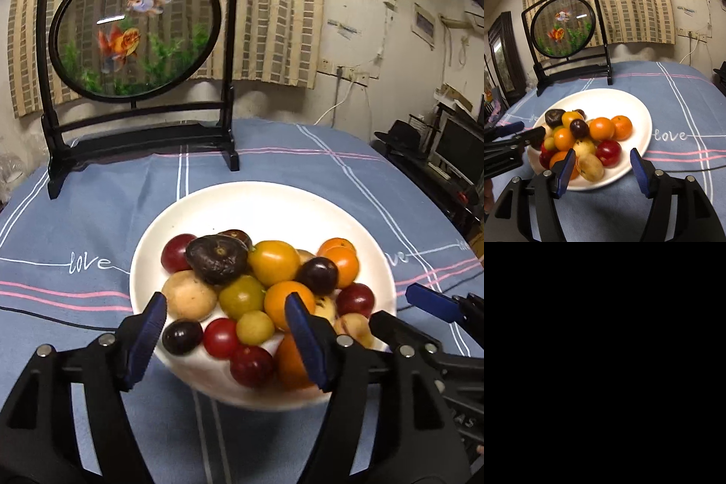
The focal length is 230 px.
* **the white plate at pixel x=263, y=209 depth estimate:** 285 millimetres.
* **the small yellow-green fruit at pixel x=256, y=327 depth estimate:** 144 millimetres.
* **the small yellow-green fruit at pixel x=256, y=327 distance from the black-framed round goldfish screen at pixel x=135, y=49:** 425 millimetres.
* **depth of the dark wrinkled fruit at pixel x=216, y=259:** 165 millimetres.
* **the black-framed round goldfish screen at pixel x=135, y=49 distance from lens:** 244 millimetres.
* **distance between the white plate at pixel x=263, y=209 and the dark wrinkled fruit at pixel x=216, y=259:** 138 millimetres.
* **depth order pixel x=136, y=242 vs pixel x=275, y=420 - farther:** Pixel x=136, y=242.
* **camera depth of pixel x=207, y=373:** 146 millimetres.
